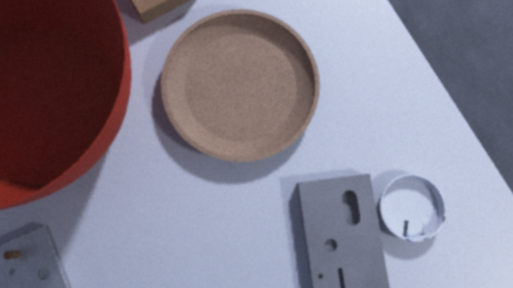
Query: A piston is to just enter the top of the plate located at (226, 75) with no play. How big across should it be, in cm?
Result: 14.3
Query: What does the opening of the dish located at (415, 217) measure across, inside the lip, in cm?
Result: 5.9
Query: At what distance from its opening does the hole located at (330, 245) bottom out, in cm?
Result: 0.5
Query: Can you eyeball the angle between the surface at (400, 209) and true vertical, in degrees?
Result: 90
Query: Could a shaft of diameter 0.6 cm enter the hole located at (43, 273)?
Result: Yes
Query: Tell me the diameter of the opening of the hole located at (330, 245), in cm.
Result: 1.2
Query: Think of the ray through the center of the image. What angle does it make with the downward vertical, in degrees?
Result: 10
